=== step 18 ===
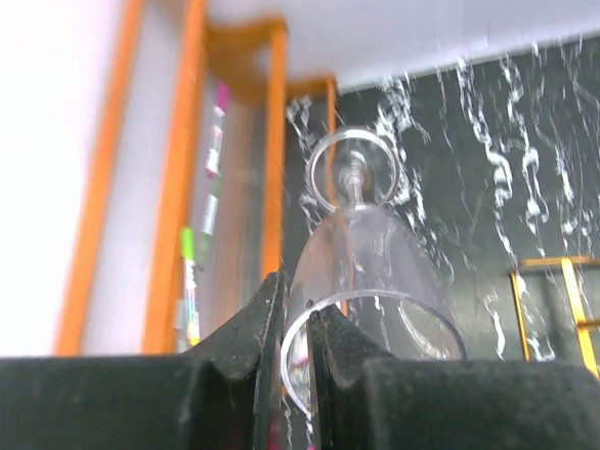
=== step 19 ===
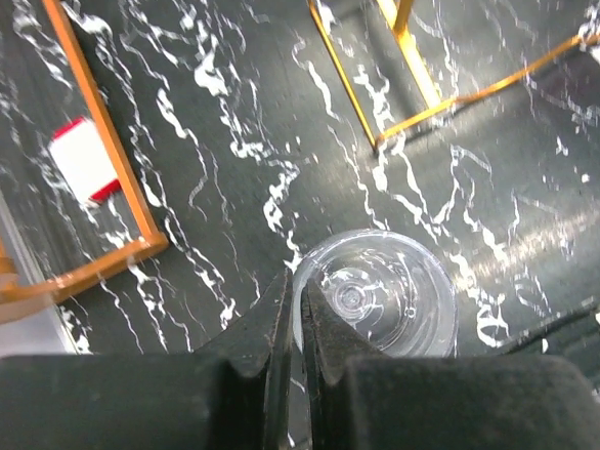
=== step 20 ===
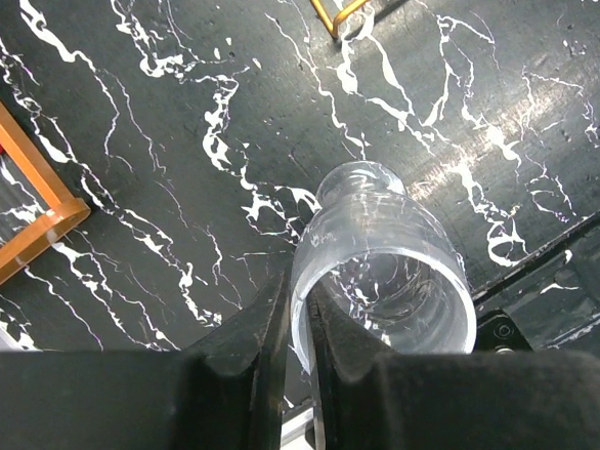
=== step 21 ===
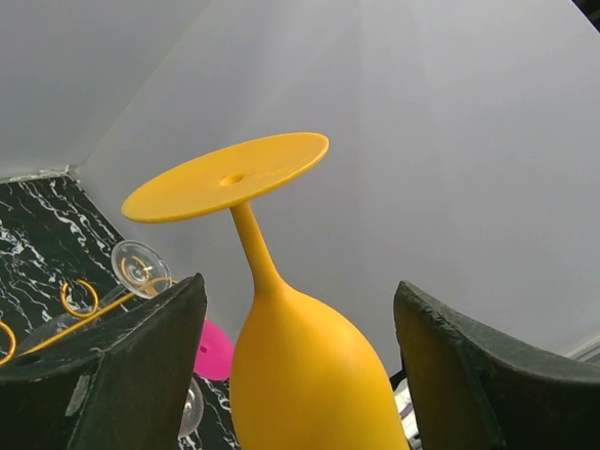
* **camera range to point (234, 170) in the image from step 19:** 391 mm
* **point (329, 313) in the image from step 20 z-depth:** 105 mm
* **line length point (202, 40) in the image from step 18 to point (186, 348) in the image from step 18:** 329 mm
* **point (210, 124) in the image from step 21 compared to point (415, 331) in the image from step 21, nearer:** point (415, 331) in the image from step 21
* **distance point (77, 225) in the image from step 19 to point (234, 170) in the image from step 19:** 176 mm
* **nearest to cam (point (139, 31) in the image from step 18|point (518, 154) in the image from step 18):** point (139, 31) in the image from step 18
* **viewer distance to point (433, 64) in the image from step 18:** 640 mm
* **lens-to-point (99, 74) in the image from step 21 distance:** 795 mm
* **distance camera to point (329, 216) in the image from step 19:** 379 mm
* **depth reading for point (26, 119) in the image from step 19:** 422 mm
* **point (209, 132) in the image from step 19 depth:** 396 mm
